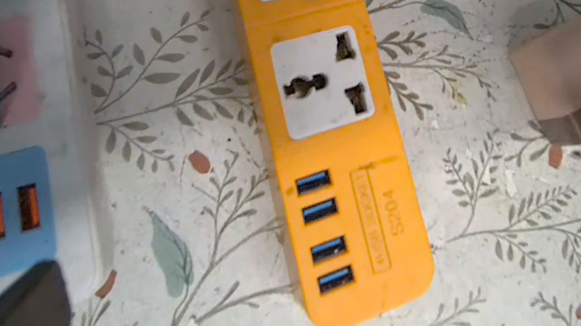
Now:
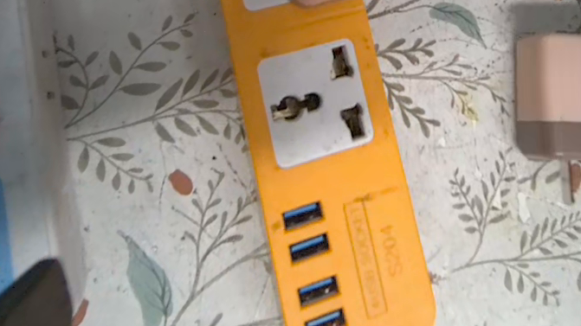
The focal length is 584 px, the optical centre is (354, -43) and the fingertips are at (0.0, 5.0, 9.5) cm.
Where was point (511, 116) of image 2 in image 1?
[497, 100]
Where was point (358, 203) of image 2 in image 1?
[362, 171]
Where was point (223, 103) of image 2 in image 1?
[237, 90]
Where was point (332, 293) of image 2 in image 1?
[342, 252]
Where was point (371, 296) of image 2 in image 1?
[377, 253]
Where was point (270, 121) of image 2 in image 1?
[282, 98]
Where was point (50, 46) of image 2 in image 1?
[81, 38]
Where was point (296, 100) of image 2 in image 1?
[304, 81]
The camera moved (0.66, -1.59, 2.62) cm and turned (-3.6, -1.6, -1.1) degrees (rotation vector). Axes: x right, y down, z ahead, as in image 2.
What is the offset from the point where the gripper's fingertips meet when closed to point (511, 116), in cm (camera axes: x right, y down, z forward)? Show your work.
Match in image 1: (497, 100)
Lens distortion: small
With the camera's turn undone = (497, 100) rotated by (3.6, 1.6, 1.1) degrees = (510, 65)
Disparity in y = 65 - 116 = -51 px
Pixels from centre = 65 - (-43) = 108 px
Depth = (focal length * move down - pixels from centre * move ahead) / disparity = (584 * (-1.59) - 108 * 2.62) / (-51) = (-928.56 - 282.96) / (-51) = -1211.52 / (-51) = 23.8 cm
Right of the camera ~ 6.3 cm
Down from the camera ~ 6.1 cm
From the fingertips = (right, down, depth) - fingertips = (6.3, 6.1, 23.8) - (0.0, 5.0, 9.5) = (6.3, 1.1, 14.3) cm
Would closing now pinch that exact spot? no
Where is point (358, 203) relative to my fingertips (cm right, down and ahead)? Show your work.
Match in image 1: (362, 171)
Lens distortion: small
With the camera's turn undone = (362, 171) rotated by (3.6, 1.6, 1.1) degrees = (374, 131)
Disparity in y = 131 - 203 = -72 px
Pixels from centre = 131 - (-43) = 174 px
Depth = (focal length * move down - pixels from centre * move ahead) / disparity = (584 * (-1.59) - 174 * 2.62) / (-72) = (-928.56 - 455.88) / (-72) = -1384.44 / (-72) = 19.2 cm
Right of the camera ~ 0.1 cm
Down from the camera ~ 7.6 cm
From the fingertips = (right, down, depth) - fingertips = (0.1, 7.6, 19.2) - (0.0, 5.0, 9.5) = (0.1, 2.6, 9.7) cm
Would closing now pinch that exact spot? no
